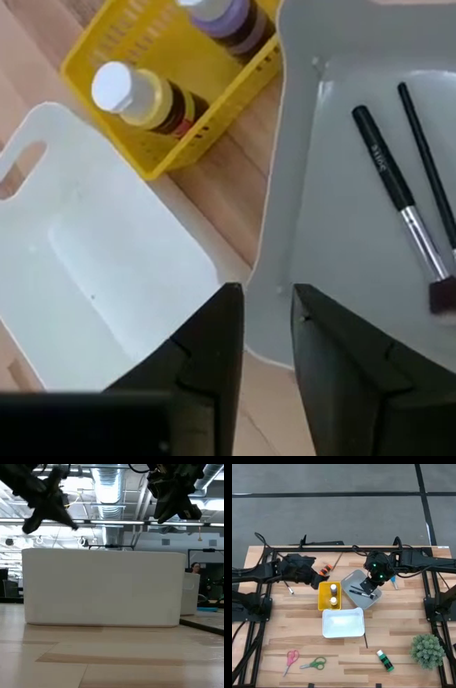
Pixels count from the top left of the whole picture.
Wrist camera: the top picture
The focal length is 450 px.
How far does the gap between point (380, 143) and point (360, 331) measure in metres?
0.220

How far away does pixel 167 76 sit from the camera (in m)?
0.338

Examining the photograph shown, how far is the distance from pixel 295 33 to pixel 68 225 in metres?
0.244

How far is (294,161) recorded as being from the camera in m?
0.280

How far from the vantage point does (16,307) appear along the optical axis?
31.7 cm

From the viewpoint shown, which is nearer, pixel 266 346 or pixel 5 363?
pixel 266 346

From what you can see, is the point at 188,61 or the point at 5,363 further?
the point at 5,363

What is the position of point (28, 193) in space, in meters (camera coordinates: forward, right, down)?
(0.348, -0.155, -0.026)

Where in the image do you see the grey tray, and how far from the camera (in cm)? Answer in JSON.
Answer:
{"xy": [337, 252], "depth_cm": 29.3}

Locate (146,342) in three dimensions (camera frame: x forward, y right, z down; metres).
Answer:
(0.352, -0.063, 0.089)

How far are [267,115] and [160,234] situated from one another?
11.9 centimetres

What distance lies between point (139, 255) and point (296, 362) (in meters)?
0.271

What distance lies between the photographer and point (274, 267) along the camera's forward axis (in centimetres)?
28.0

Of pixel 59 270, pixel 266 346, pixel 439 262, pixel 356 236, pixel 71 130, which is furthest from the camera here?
pixel 59 270

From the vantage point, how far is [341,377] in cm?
7.1

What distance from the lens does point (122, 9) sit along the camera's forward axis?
0.999 feet

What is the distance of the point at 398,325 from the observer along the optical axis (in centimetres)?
27.8

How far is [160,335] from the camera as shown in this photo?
0.347m
